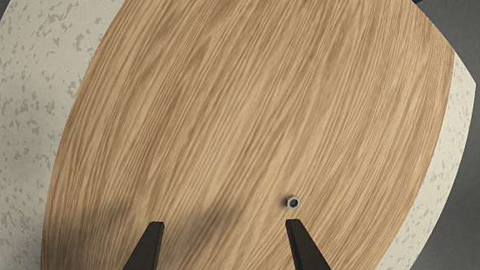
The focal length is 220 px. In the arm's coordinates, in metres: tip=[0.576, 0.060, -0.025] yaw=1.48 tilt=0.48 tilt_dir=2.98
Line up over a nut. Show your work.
Nut: at (294, 204)
Spot straight below the gripper: (222, 203)
Gap right in the image ≈ 0.054 m
Gap up in the image ≈ -0.004 m
Image right, in the arm's axes = (cos(yaw), sin(yaw)) = (cos(1.48), sin(1.48)) = (0.091, 0.996)
Image up, in the arm's axes = (-sin(yaw), cos(yaw)) = (-0.996, 0.091)
Move = gap right × image right + gap up × image up = 0.054 × (0.091, 0.996) + (-0.004) × (-0.996, 0.091) = (0.009, 0.053) m
Target = tip + move = (0.576, 0.060) + (0.009, 0.053) = (0.585, 0.113) m
Length of the move = √(0.009² + 0.053²) = 0.054 m
Lined up already (within 0.02 m)? 0.054 ≥ 0.02, so no
